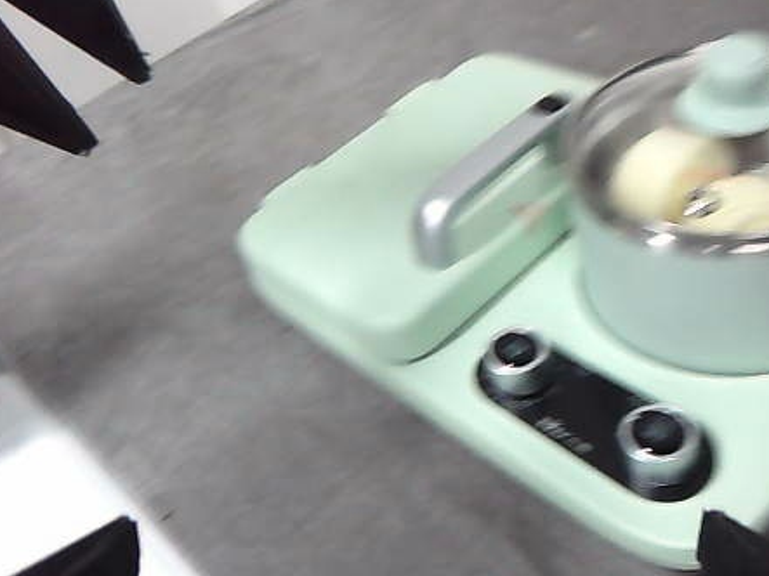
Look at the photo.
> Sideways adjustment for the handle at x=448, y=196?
16 mm to the right
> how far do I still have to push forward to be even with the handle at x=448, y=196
325 mm
